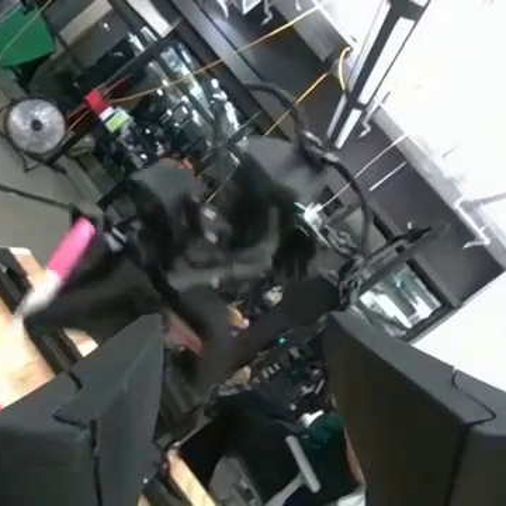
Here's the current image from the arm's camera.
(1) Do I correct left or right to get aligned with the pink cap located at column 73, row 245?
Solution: Left.
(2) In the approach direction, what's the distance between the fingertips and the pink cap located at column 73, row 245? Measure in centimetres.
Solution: 20.5 cm.
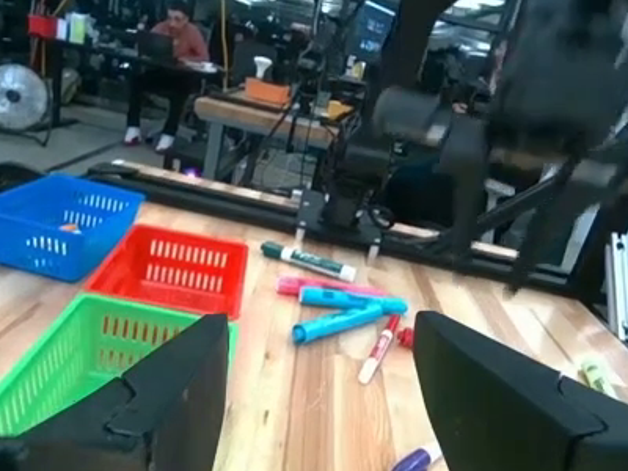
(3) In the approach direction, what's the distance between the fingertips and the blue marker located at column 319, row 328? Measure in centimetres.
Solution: 32.2 cm.
